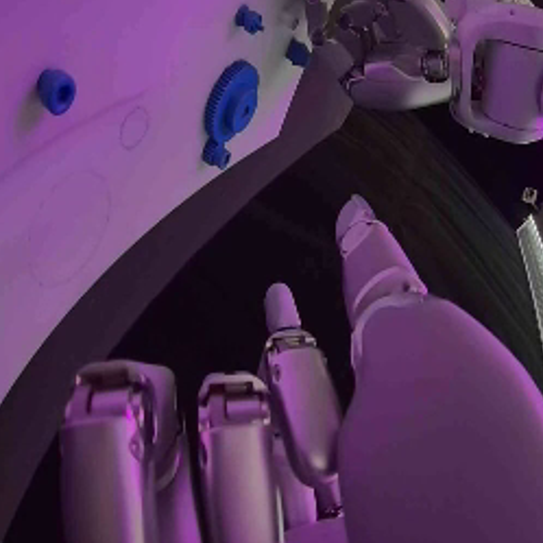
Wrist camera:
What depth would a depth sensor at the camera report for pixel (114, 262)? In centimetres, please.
Estimated at 25 centimeters.
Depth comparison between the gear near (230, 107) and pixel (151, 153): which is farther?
My answer is the gear near (230, 107).
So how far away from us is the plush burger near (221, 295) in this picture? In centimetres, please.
This image doesn't seem to have a plush burger in it.
